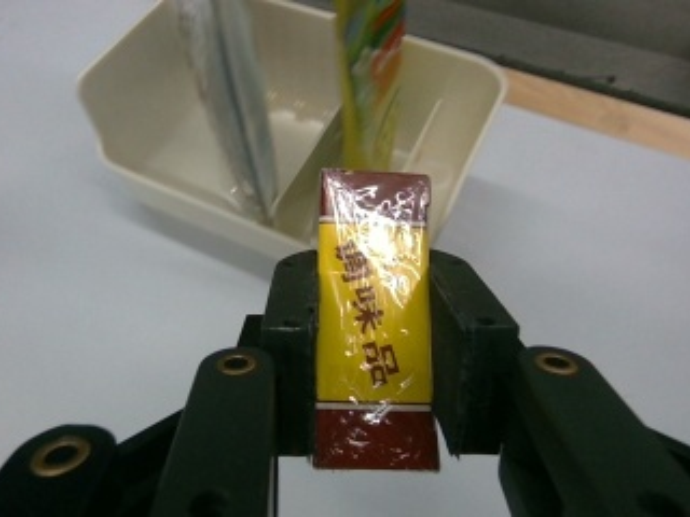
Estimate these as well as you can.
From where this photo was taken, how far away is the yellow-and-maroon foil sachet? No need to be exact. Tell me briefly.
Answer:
Close to 0.09m.
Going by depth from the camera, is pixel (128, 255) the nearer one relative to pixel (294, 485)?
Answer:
no
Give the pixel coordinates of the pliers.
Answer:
No pliers in view, so I can't say.
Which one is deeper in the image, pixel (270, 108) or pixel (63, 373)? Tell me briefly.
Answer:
Pixel (270, 108), I'd say.
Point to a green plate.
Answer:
I can't tell, because I don't see any green plate.
